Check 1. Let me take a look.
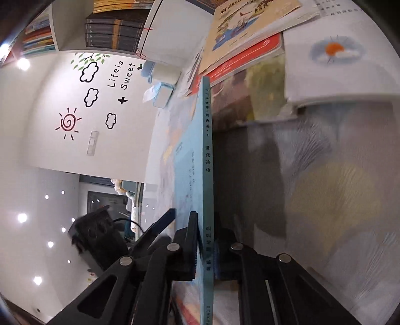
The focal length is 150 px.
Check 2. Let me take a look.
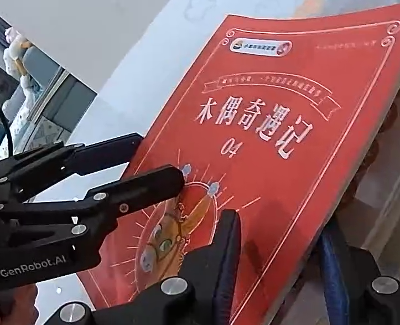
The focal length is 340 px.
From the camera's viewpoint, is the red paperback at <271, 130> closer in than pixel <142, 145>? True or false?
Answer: true
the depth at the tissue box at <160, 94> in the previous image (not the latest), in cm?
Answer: Estimated at 47.7 cm.
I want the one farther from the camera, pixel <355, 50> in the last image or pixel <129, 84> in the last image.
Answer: My answer is pixel <129, 84> in the last image.
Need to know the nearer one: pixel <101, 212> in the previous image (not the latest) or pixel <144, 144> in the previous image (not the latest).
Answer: That's pixel <101, 212> in the previous image (not the latest).
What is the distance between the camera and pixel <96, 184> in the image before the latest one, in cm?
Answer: Roughly 386.6 cm from the viewpoint.
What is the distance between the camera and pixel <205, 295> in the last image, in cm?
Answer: About 8.0 cm from the camera.
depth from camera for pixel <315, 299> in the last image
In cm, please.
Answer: Roughly 11.5 cm.
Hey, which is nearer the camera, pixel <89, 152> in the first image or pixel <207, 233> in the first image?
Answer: Pixel <207, 233> in the first image sits closer.
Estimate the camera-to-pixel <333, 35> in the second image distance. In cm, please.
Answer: I'd say 14.7 cm.
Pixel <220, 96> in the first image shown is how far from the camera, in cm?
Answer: 16.6 cm.
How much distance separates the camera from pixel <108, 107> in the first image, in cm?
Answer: Roughly 130.8 cm.
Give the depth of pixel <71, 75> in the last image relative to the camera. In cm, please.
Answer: Roughly 145.2 cm.
